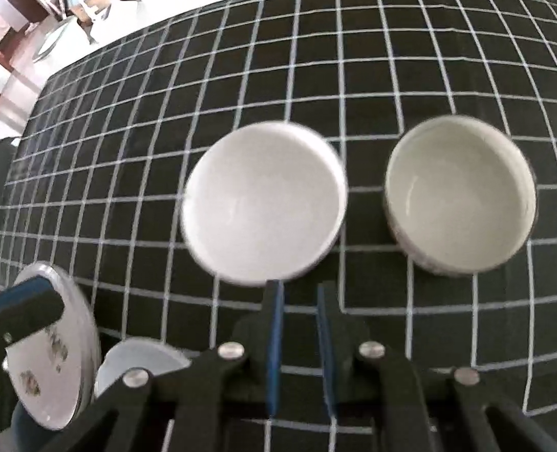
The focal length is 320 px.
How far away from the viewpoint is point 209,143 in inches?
11.83

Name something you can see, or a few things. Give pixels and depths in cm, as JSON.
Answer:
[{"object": "patterned bowl", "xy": [459, 195], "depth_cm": 17.4}, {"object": "white bowl", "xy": [265, 202], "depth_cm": 22.9}]

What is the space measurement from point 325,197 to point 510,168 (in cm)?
12.7

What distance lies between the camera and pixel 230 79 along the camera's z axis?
0.318 metres

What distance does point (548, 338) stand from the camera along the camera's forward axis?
16.6 centimetres

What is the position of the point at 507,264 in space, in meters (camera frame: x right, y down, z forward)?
(0.176, 0.033, 0.194)

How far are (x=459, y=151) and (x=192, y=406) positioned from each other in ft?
0.673

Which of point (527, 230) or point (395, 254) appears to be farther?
point (395, 254)

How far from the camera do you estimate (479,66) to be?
0.782ft

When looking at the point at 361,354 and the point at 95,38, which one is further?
the point at 95,38

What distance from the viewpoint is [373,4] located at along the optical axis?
29.5cm

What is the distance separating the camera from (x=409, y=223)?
17.6cm

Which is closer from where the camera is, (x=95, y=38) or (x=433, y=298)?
(x=433, y=298)

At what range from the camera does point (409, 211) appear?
0.178 meters

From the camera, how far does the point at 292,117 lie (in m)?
0.281

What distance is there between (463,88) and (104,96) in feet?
1.547

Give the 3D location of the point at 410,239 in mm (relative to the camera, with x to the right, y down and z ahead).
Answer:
(77, 8, 173)

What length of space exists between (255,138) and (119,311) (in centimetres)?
21.9
